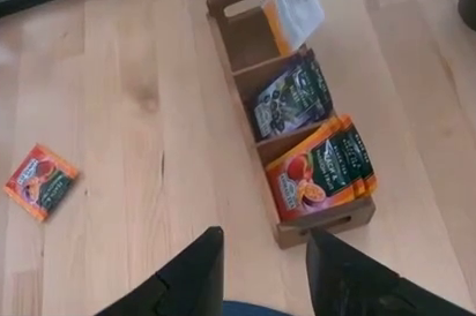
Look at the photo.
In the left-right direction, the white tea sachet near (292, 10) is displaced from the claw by 41 millimeters to the right.
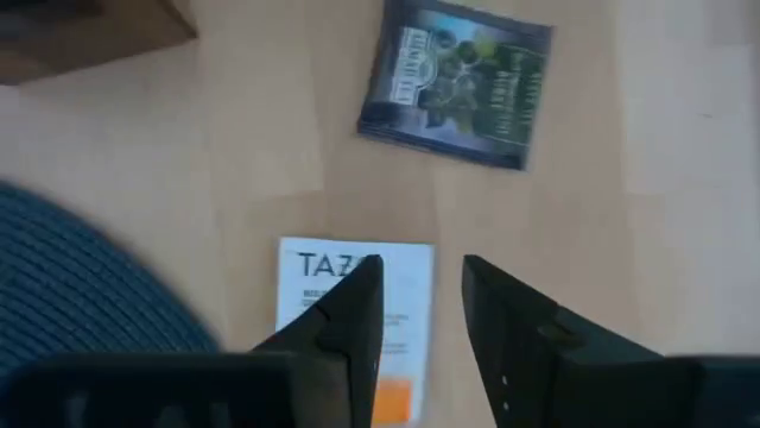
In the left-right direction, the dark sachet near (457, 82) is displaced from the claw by 23 millimeters to the right.
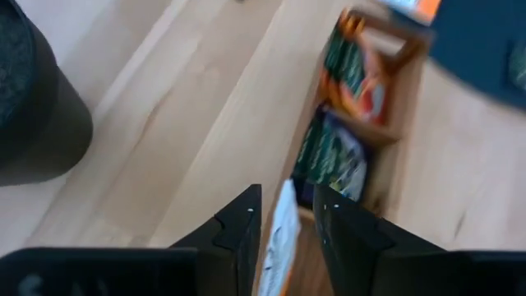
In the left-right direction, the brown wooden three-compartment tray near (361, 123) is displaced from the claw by 61 millimeters to the right.
